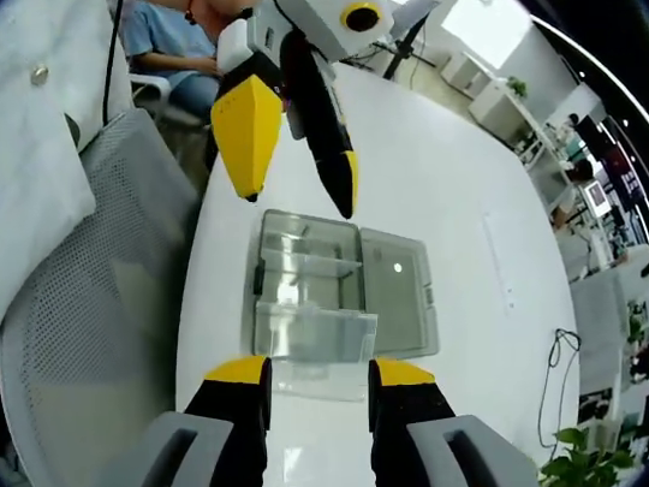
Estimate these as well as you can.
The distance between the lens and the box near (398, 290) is 31.8 centimeters.
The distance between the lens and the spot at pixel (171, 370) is 22.1 centimeters.
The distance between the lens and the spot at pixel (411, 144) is 53.3 centimeters.
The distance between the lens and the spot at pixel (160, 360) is 21.1 centimeters.
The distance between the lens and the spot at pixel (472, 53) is 323.6 centimeters.
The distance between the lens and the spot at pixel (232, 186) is 32.7 centimeters.
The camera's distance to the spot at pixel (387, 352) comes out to 26.8 centimeters.
